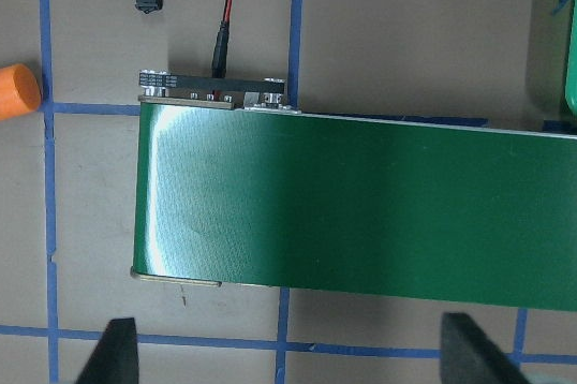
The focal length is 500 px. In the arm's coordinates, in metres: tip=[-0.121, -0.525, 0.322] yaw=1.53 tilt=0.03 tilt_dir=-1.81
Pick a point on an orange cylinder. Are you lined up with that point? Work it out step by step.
Orange cylinder: pixel (5, 92)
Where the gripper would land: (274, 183)
Offset right in the picture ≈ -0.239 m
Offset up in the picture ≈ 0.080 m
Picture right, in the arm's axes = (cos(yaw), sin(yaw)) = (cos(1.53), sin(1.53)) = (0.041, 0.999)
Picture up, in the arm's axes = (-sin(yaw), cos(yaw)) = (-0.999, 0.041)
Move = offset right * picture right + offset up * picture up = -0.239 * (0.041, 0.999) + 0.080 * (-0.999, 0.041) = (-0.090, -0.235) m
Goal = tip + move = (-0.121, -0.525) + (-0.090, -0.235) = (-0.211, -0.760) m
Length of the move = sqrt((-0.090)^2 + (-0.235)^2) = 0.252 m
Lined up (within 0.02 m)? 0.252 >= 0.02, so no
